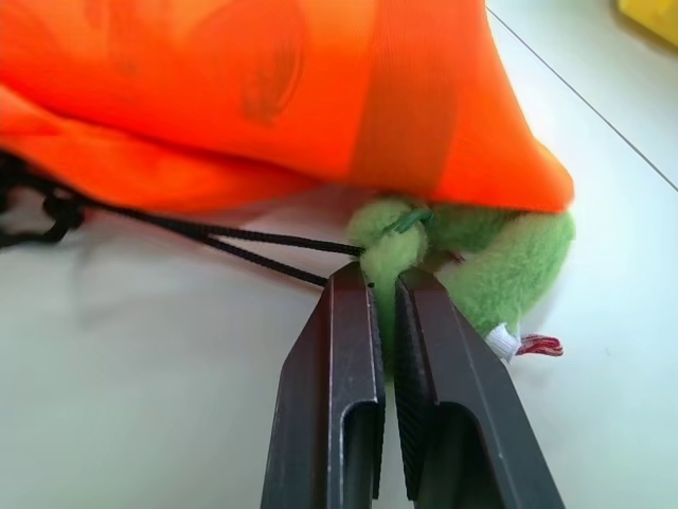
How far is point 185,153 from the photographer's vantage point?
9.6 cm

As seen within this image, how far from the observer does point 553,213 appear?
0.10 meters

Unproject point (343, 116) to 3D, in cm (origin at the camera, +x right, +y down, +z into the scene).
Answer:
(0.2, -2.9, 8.7)

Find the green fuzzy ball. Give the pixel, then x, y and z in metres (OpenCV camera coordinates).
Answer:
(467, 246), at (0.033, -0.002, 0.104)

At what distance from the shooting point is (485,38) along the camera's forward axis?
8.5cm

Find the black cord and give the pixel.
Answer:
(212, 239)

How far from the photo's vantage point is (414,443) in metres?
0.07

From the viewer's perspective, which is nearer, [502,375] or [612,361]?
[502,375]

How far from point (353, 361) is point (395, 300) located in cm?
1.9

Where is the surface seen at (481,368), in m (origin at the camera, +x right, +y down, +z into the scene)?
(0.023, 0.018, 0.065)

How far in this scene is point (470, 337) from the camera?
2.71 inches

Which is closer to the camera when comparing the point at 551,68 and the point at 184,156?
the point at 184,156

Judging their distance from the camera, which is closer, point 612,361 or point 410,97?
point 410,97

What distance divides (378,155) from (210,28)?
0.142ft

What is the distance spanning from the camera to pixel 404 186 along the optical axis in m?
0.10

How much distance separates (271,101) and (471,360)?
65mm

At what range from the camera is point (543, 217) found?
9.8 cm

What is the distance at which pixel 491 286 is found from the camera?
0.303 ft

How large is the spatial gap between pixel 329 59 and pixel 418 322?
54 millimetres
